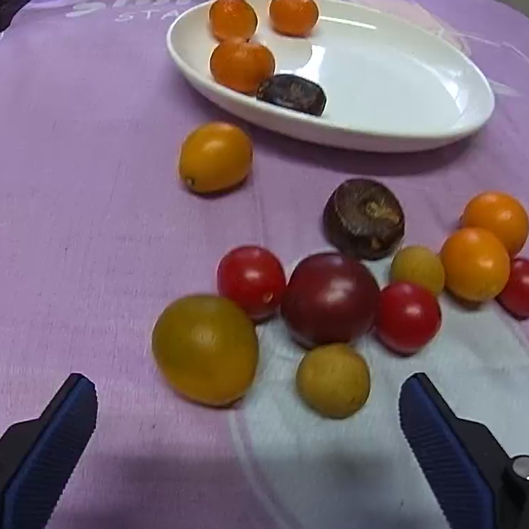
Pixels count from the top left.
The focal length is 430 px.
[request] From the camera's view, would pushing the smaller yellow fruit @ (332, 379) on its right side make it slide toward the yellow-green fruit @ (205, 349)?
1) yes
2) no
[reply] 1
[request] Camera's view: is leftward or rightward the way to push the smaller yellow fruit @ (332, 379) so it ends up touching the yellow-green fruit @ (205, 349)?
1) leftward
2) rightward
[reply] 1
